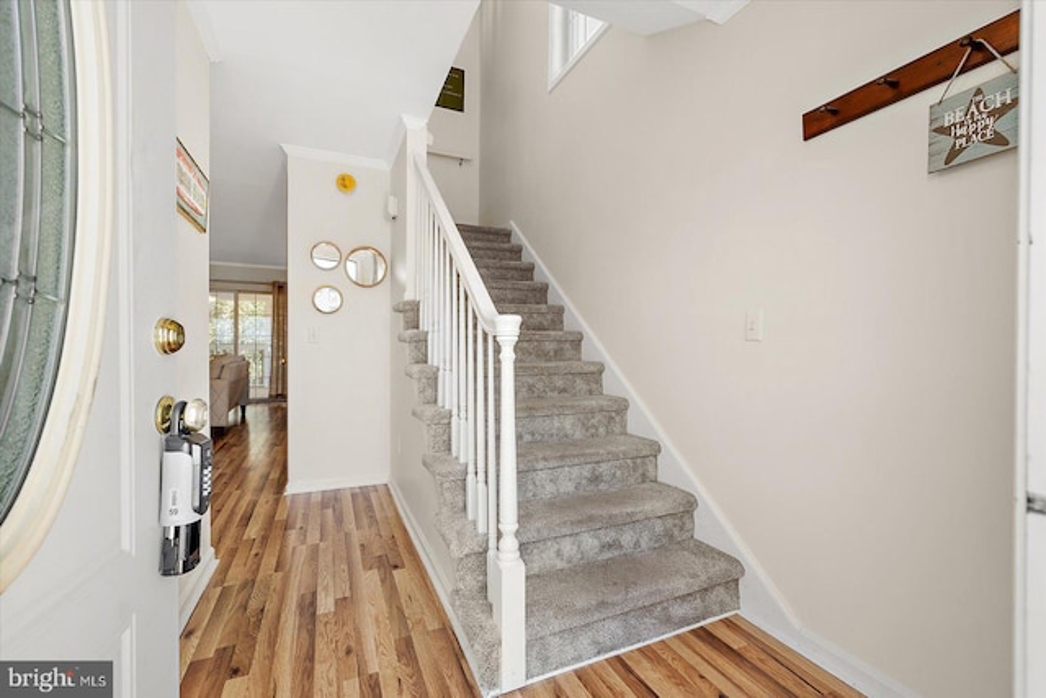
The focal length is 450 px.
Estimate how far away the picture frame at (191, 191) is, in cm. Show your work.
Edge pixels: (177, 137), (206, 233)
Physical span ≈ 40.4 cm
Span in the image = √((206 - 177)² + (233 - 137)²) = 100 px
Distance = focal length × physical span / span in the image = 450 × 40.4 / 100 = 181.8 cm
